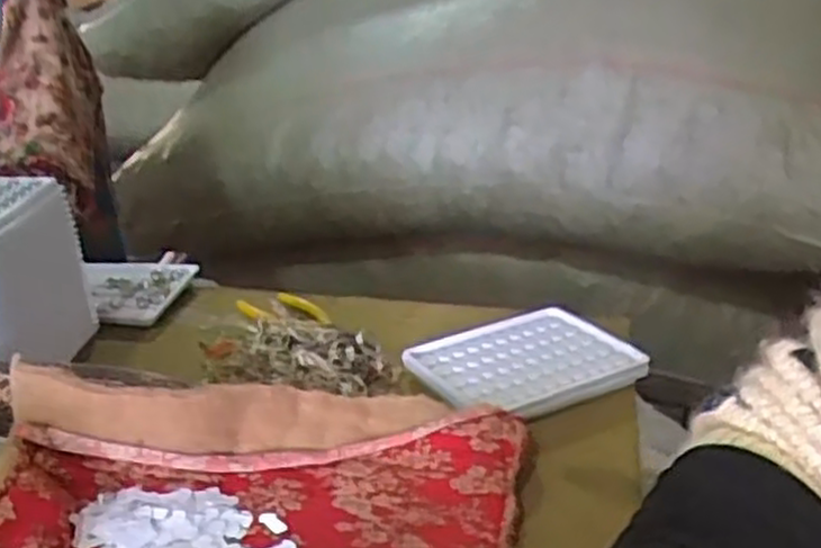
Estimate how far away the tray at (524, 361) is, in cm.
57.8
